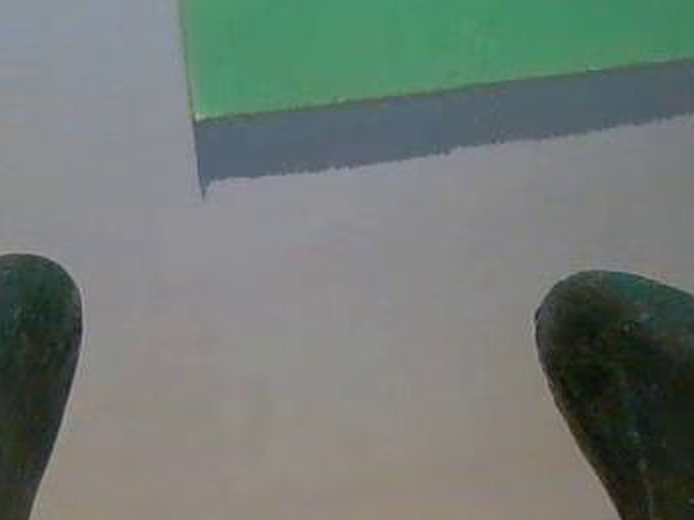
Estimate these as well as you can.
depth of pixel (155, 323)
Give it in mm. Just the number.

546

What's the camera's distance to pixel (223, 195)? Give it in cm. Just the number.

50

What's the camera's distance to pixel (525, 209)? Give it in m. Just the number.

0.57

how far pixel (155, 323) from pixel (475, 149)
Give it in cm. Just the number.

24

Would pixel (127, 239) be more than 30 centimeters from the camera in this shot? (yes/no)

Yes.

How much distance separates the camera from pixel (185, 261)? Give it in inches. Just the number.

20

